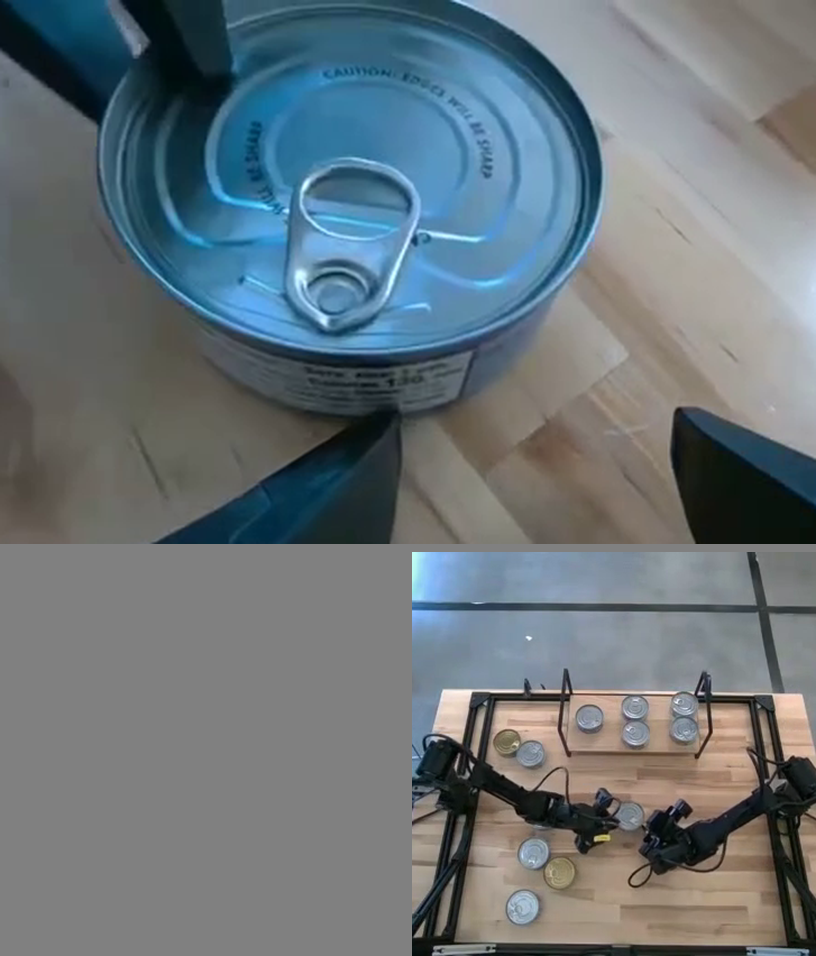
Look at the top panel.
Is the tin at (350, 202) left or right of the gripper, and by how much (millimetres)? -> It's 36 mm to the left.
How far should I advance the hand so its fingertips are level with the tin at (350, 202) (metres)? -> Close to 0.014 m.
